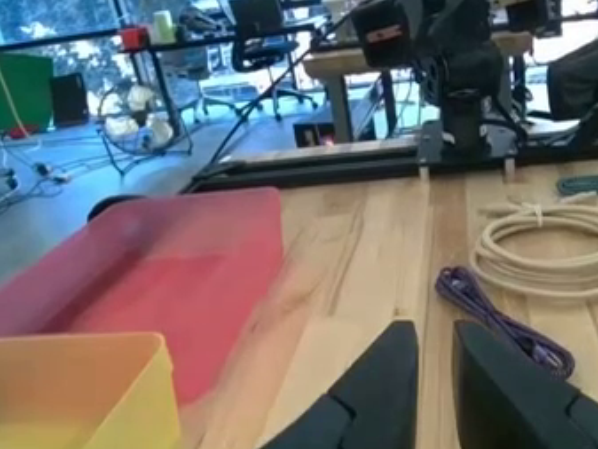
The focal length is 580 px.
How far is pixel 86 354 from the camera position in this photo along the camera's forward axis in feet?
1.268

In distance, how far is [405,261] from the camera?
529mm

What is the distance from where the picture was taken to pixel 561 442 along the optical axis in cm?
5.7

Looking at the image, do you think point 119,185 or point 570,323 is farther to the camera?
point 119,185

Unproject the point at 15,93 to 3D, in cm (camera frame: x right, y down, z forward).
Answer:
(-234.1, -109.0, 523.7)

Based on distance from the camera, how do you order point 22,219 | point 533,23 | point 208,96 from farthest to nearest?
point 208,96
point 22,219
point 533,23

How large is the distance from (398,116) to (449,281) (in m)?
2.787

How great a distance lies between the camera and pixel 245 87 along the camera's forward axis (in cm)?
470.0

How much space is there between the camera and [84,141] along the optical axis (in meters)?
5.144

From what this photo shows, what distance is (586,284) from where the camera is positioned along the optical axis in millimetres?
430

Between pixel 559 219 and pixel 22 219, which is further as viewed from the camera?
pixel 22 219

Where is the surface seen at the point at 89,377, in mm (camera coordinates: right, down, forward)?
(-135, 100, 394)

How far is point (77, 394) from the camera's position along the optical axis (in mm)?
404

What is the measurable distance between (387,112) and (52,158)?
3005 millimetres

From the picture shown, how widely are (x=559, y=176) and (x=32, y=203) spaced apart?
3951 mm

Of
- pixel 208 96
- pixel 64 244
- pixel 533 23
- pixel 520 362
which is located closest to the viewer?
pixel 520 362

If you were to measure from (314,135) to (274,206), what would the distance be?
2.092m

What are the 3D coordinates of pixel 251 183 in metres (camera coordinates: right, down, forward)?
(-0.061, -0.054, 0.800)

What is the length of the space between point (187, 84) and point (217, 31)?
587 millimetres

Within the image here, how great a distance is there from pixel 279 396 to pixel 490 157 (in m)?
0.440

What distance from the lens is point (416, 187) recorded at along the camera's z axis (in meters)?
0.699

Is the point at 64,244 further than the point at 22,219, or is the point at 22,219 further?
the point at 22,219

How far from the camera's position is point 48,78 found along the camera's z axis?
17.003 feet
